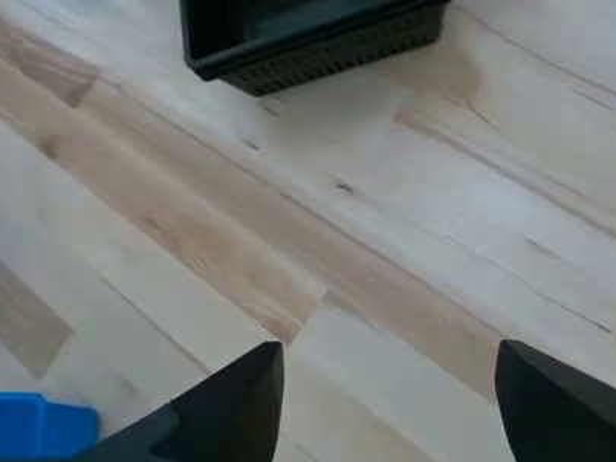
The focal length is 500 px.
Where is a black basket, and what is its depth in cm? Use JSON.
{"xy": [268, 45], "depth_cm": 28.8}
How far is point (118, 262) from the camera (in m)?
0.362
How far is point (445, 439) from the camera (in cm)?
27.6
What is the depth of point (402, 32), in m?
0.294
